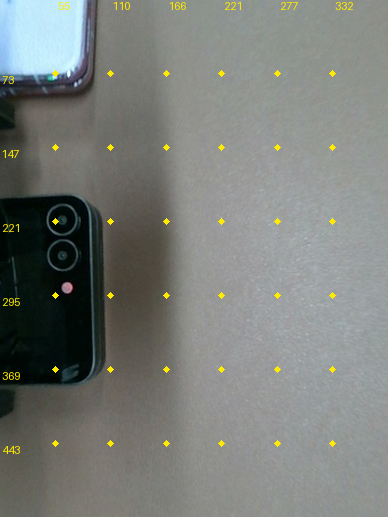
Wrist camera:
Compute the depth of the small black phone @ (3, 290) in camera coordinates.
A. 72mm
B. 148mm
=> B
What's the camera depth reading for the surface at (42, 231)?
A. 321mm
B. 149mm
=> B
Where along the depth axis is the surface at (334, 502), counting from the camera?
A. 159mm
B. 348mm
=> A
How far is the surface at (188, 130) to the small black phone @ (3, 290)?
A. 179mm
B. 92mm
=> B
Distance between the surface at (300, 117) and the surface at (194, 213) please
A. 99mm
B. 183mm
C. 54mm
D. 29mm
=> C
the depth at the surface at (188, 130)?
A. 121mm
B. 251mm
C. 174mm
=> C
